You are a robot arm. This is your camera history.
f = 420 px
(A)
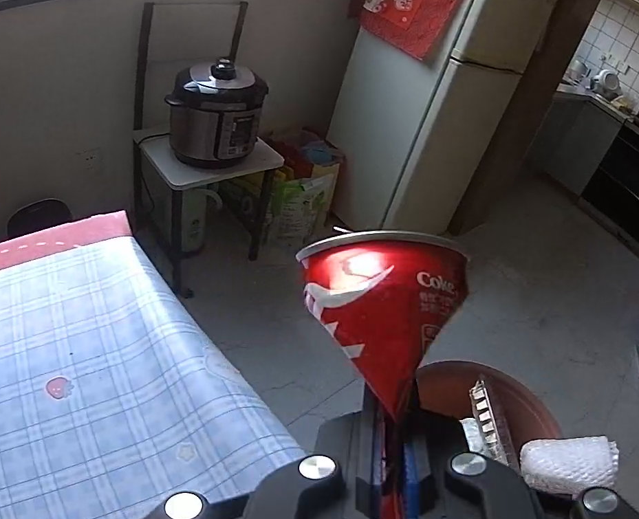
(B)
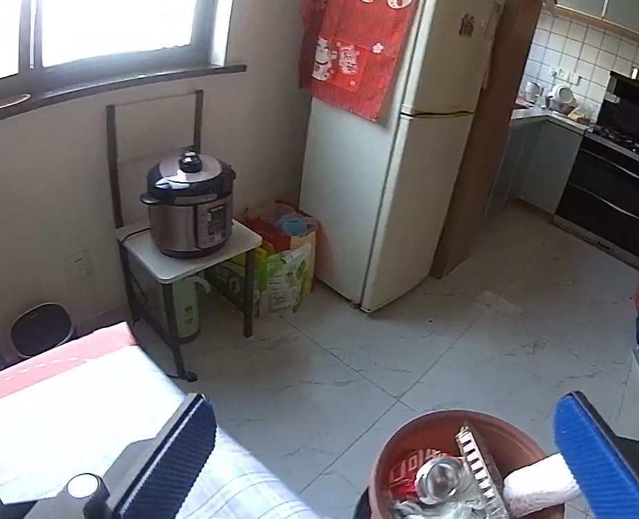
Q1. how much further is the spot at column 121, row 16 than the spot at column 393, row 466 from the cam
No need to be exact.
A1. About 0.7 m.

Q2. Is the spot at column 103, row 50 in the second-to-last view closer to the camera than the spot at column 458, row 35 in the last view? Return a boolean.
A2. True

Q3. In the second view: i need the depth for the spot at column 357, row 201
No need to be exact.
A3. About 1.6 m.

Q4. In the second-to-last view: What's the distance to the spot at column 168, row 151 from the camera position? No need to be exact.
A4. About 1.2 m.

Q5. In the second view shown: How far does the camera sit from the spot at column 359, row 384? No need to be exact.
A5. About 1.5 m.

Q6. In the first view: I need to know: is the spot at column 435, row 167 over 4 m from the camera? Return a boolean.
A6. False

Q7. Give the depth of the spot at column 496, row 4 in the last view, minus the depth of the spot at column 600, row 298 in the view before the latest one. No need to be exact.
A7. -0.6 m.

